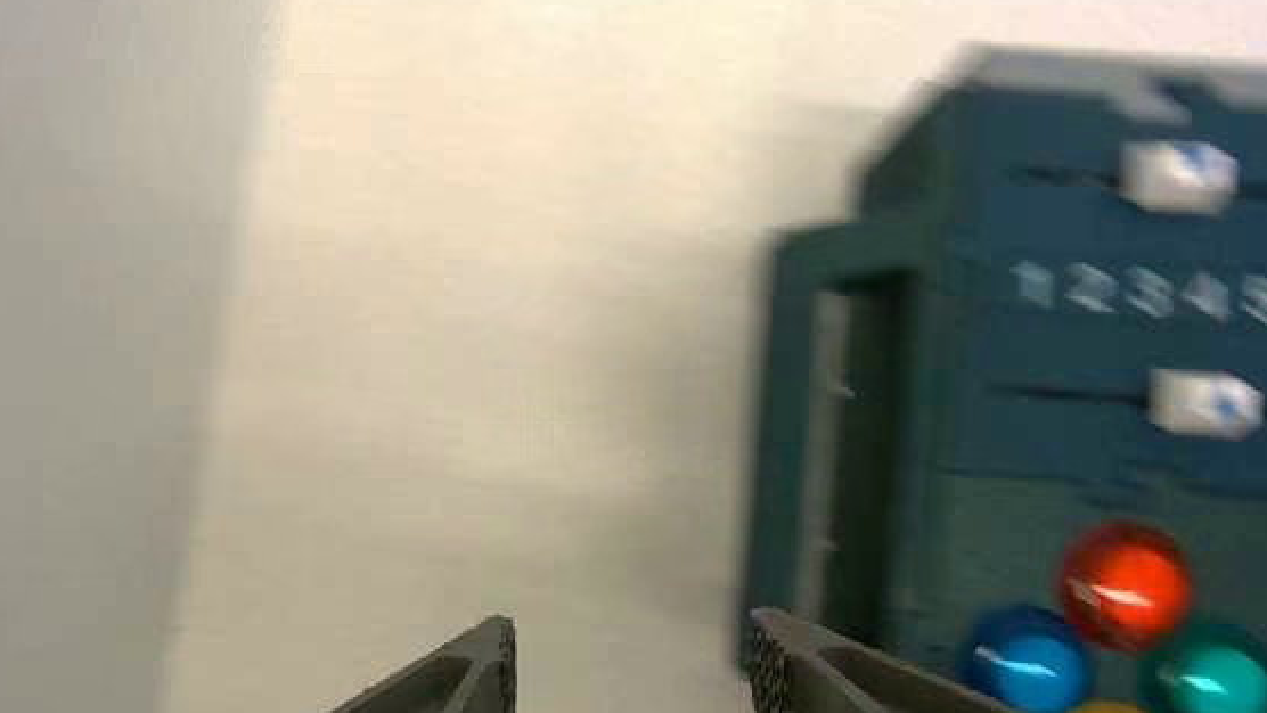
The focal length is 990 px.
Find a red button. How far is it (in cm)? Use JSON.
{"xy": [1124, 570], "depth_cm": 24.7}
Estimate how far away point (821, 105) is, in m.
0.336
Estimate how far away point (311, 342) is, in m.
0.341
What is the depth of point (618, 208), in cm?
33.8
